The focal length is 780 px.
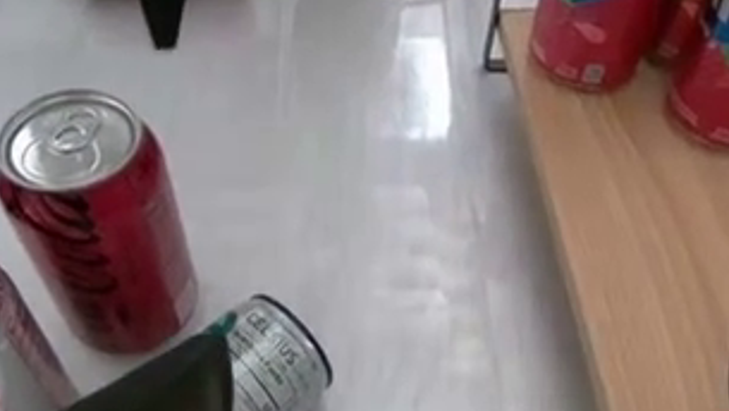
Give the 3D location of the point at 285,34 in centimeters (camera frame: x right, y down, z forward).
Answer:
(-5.4, -11.8, 54.7)

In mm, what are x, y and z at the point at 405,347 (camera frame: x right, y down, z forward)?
(21, 72, 390)

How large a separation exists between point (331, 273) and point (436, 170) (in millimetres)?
98

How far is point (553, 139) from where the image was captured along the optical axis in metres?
0.423

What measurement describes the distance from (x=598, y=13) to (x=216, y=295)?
0.249 meters

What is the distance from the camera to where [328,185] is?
1.505ft

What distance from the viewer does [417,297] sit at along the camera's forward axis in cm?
41.0

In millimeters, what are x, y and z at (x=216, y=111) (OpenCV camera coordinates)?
(-93, -59, 496)

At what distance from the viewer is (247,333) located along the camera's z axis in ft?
1.072

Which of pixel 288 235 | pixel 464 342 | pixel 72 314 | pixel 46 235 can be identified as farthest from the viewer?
pixel 288 235

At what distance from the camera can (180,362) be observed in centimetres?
9.3

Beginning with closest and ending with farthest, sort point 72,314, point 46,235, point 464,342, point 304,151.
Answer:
1. point 46,235
2. point 72,314
3. point 464,342
4. point 304,151

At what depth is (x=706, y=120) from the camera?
40.4cm

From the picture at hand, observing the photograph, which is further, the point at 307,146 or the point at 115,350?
the point at 307,146

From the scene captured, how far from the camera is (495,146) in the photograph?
18.99 inches

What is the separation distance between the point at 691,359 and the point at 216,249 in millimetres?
249

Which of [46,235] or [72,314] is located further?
[72,314]

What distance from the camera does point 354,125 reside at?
0.492m

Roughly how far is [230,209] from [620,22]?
23.6 cm

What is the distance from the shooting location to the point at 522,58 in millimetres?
465

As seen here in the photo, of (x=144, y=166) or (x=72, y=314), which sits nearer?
(x=144, y=166)

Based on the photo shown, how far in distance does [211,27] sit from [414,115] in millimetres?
162

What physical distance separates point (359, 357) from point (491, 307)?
76 mm
